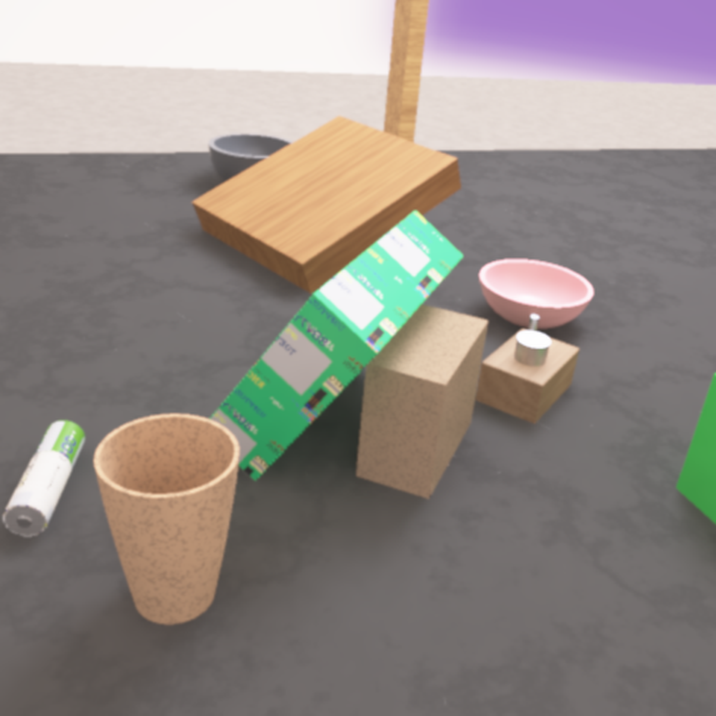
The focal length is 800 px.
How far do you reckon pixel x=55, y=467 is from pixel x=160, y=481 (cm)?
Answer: 7
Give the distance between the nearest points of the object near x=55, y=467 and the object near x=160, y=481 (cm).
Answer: 5
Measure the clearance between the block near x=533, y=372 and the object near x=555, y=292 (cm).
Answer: 4
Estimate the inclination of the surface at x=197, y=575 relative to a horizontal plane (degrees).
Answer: 81
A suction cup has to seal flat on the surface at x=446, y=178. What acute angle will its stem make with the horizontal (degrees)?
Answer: 1
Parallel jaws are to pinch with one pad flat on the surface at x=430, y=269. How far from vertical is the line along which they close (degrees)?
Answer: 33
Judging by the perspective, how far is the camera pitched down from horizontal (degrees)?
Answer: 29
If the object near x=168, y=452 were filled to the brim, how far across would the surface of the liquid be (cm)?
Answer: 5
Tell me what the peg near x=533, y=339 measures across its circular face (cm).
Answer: 2
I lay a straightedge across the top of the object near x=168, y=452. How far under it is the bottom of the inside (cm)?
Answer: 7
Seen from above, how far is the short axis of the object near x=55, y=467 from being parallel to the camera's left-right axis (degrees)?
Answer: 5
